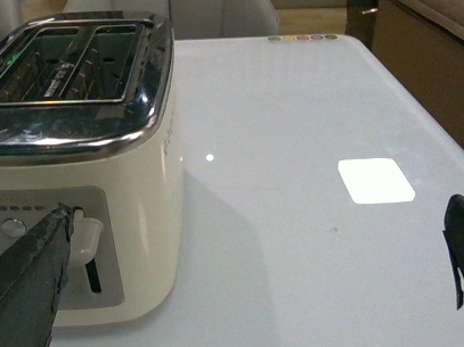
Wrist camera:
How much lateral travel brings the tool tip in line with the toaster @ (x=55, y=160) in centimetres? left by 9.2 centimetres
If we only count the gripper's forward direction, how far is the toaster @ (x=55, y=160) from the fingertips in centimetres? 13.0 centimetres
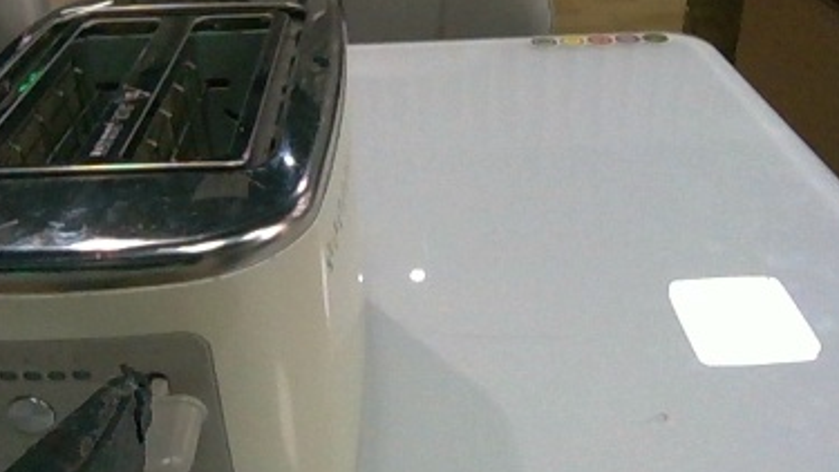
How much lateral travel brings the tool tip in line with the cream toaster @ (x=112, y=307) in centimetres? left by 9.3 centimetres
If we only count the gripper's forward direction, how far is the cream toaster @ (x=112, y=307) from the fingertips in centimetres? 12.9 centimetres
